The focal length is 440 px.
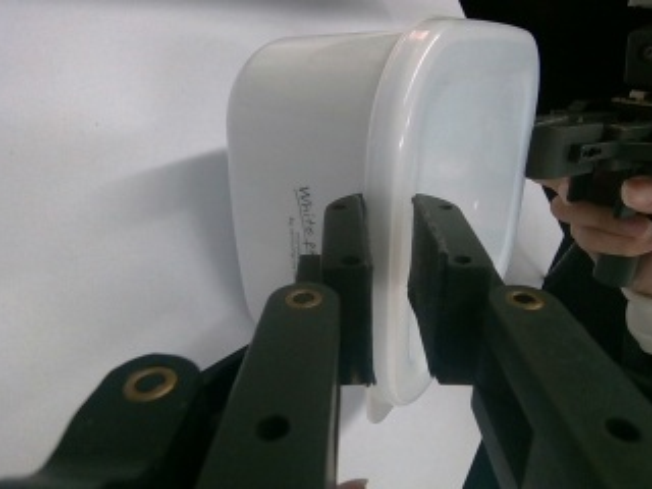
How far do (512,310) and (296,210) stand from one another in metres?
0.084

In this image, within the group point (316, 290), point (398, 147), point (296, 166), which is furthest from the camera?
point (296, 166)

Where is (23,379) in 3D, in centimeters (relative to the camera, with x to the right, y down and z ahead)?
(-7.4, 3.3, 11.4)

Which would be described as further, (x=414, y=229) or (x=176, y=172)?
(x=176, y=172)

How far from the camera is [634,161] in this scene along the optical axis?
193 mm

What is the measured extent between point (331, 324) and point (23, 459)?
0.092 metres

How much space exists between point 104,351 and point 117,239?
1.33 inches

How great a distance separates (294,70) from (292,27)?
0.415ft

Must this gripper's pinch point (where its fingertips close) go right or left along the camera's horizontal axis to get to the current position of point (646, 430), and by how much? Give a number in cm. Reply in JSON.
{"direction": "right", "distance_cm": 2.2}

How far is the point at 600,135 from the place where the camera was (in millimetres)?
199

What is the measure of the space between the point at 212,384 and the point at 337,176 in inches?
2.77

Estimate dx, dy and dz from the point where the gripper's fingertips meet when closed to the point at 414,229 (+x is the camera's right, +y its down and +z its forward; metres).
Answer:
(0.009, 0.001, 0.000)

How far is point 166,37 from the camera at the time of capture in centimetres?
17.7

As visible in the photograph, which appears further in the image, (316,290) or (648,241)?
(648,241)

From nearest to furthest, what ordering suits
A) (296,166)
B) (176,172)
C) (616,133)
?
(296,166) < (176,172) < (616,133)

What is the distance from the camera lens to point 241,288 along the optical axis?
168mm

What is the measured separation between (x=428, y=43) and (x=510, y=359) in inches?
3.16

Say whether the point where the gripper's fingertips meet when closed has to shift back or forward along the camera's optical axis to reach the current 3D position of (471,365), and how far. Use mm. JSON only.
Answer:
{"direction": "back", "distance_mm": 24}

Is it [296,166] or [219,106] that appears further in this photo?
[219,106]

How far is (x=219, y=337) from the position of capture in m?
0.155

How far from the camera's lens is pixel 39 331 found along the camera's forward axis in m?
0.119

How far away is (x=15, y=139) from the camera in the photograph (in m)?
0.129

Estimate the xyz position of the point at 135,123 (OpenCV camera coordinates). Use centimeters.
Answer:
(-6.5, -4.2, 15.7)

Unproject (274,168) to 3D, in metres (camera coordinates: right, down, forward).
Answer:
(-0.016, -0.024, 0.140)

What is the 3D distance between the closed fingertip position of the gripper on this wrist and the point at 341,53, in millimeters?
54

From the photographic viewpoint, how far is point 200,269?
15.8 cm

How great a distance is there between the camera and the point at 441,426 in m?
0.234
